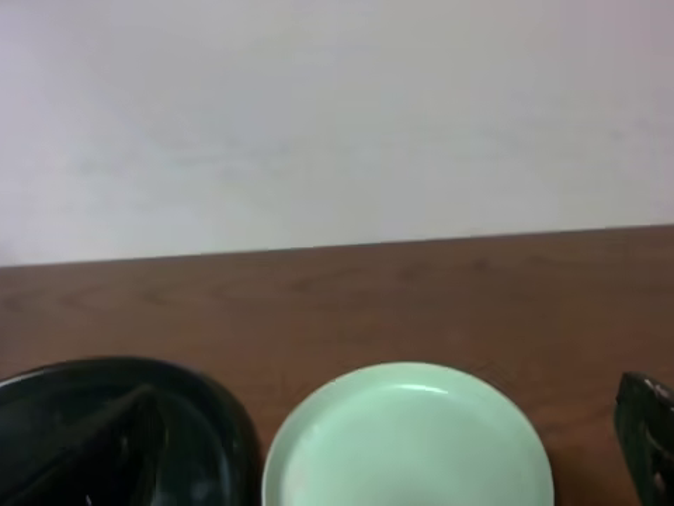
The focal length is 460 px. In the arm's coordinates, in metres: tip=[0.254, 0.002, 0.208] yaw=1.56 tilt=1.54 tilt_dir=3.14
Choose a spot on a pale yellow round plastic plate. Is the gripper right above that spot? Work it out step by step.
Pale yellow round plastic plate: at (406, 436)
Spot straight below the gripper: below the picture
Error right in the picture ≈ 0.002 m
Error up in the picture ≈ 0.175 m
Picture right, in the arm's axes = (cos(yaw), sin(yaw)) = (cos(1.56), sin(1.56)) = (0.011, 1.000)
Picture up, in the arm's axes = (-sin(yaw), cos(yaw)) = (-1.000, 0.011)
Move = error right × picture right + error up × picture up = 0.002 × (0.011, 1.000) + 0.175 × (-1.000, 0.011) = (-0.175, 0.004) m
New position = tip + move = (0.254, 0.002) + (-0.175, 0.004) = (0.079, 0.006) m
Distance to move = √((-0.175)² + 0.004²) = 0.175 m
Lined up (within 0.02 m)? 0.175 ≥ 0.02, so no
